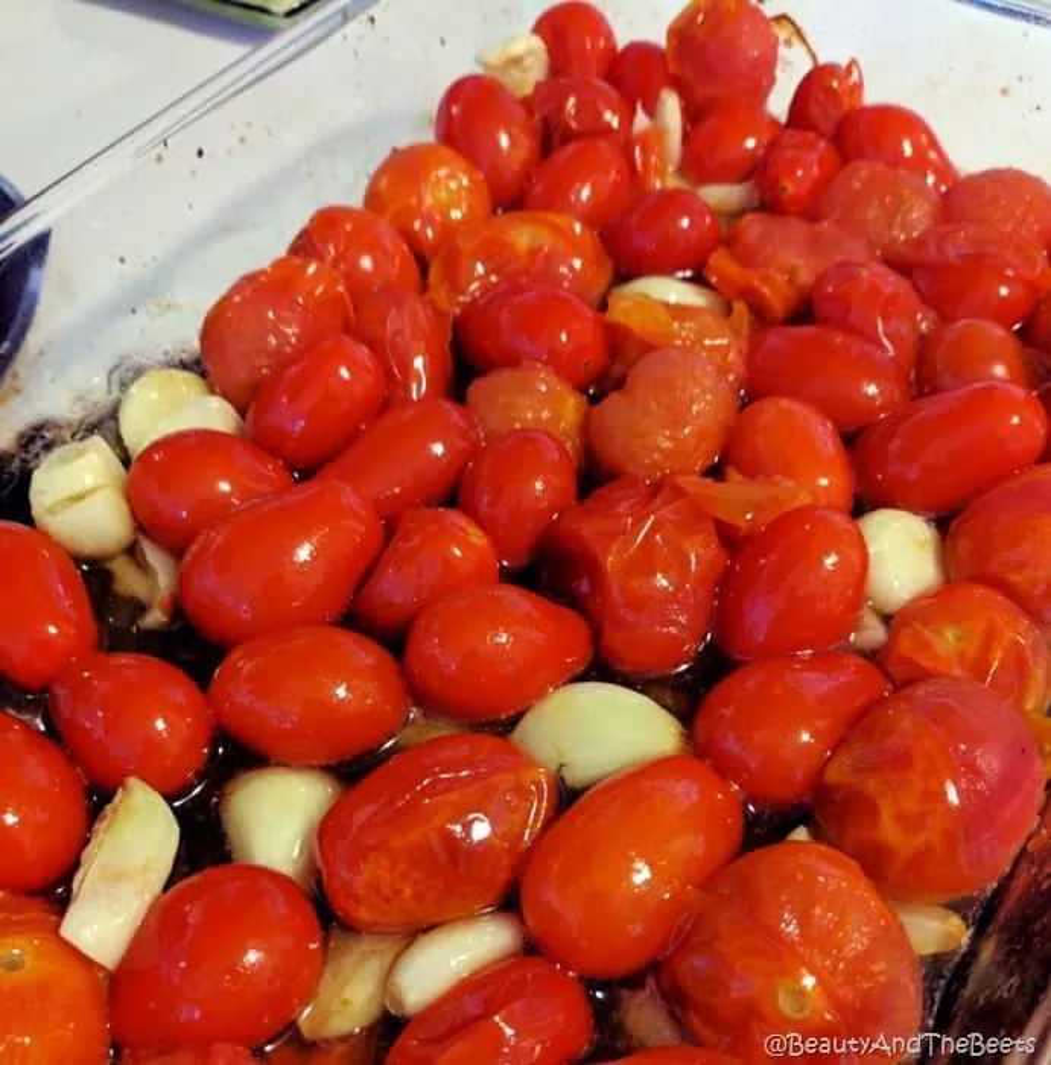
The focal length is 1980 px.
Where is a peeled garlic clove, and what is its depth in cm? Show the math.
Location: (120, 872)
Endpoints: (90, 957), (151, 788)
Size in the image = sqrt((151 - 90)**2 + (957 - 788)**2) = 180 px
Physical size ~ 2.3 cm
Depth = focal length * physical size / size in the image = 1980 * 2.3 / 180 = 25.3 cm
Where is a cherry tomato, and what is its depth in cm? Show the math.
Location: (794, 956)
Endpoints: (676, 950), (919, 965)
Size in the image = sqrt((919 - 676)**2 + (965 - 950)**2) = 243 px
Physical size ~ 2.9 cm
Depth = focal length * physical size / size in the image = 1980 * 2.9 / 243 = 23.6 cm
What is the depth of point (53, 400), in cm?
33.0
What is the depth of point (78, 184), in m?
0.33
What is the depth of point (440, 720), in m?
0.28
